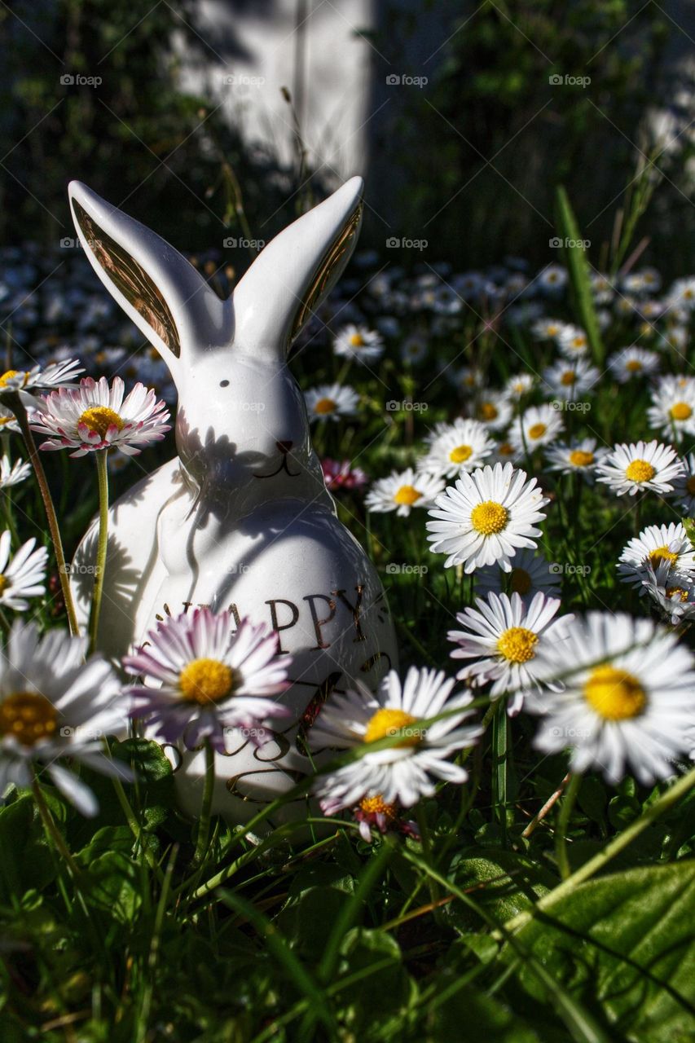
Q1. What is the distance between the ceramic bunny figurine @ (236, 480) and the daisy flower @ (407, 752), measured point to point?
A1. 6.0 centimeters

Q2. Estimate the distance that separates the green leaf @ (578, 272) and the flower stem @ (47, 507).
A2. 23.1 centimeters

Q3. Guess how far pixel (507, 878) is from the lens.
A3. 20.3 centimeters

Q4. Compute the depth of the ceramic bunny figurine @ (236, 480) in camera coordinates.
A4. 22.1 centimeters

Q5. Find the real distance, not the image one, between pixel (252, 530) and pixel (186, 701).
A5. 4.4 centimeters

Q6. Need depth of the flower stem @ (47, 507) from the camera.
A6. 21.2 centimeters

Q7. What's the z-distance of the daisy flower @ (407, 752) from the camera?
A7. 18.2 centimeters

Q8. Tell me the distance between the camera and pixel (343, 587).
A8. 21.8 centimeters

